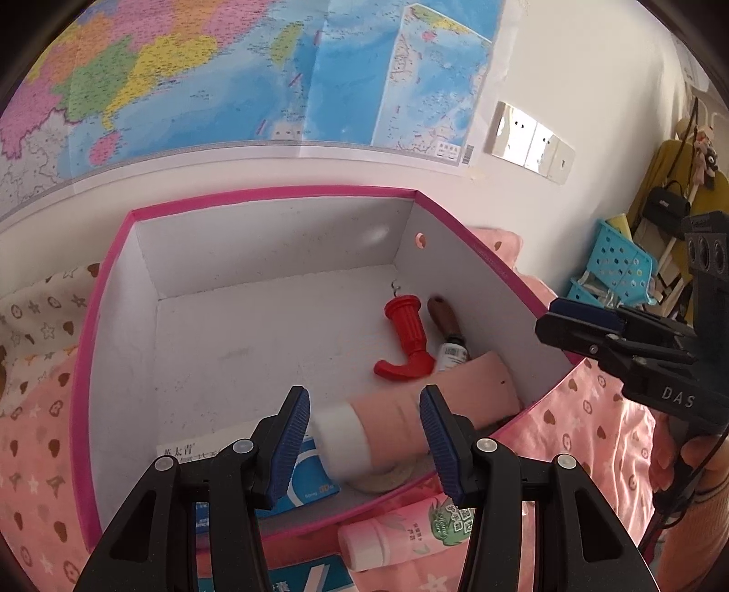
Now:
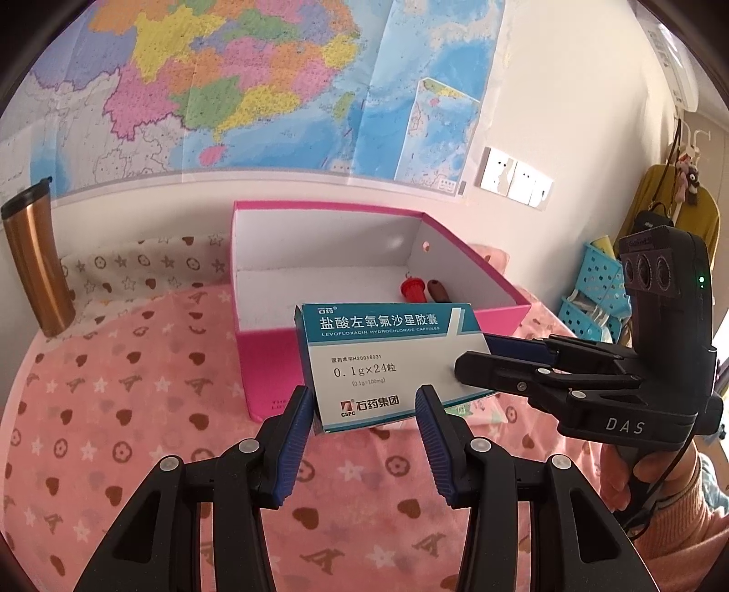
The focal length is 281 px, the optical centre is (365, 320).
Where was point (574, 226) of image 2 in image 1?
[590, 201]
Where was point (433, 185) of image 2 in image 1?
[428, 150]
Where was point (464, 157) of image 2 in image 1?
[470, 113]
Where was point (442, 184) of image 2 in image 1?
[441, 149]
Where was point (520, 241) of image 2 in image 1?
[534, 220]
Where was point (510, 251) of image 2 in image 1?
[523, 234]
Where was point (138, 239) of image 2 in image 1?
[45, 276]
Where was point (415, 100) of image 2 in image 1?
[400, 32]
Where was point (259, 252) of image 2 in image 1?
[181, 274]
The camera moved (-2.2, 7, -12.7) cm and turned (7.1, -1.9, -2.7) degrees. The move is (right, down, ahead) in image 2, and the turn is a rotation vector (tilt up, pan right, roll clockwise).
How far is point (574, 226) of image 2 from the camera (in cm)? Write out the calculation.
Match in image 1: (590, 201)
Lens distortion: too large to triangulate
Depth by eye ≈ 63.7 cm
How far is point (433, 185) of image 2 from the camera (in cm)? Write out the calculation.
Match in image 1: (428, 150)
Lens distortion: too large to triangulate
Depth by eye ≈ 43.2 cm
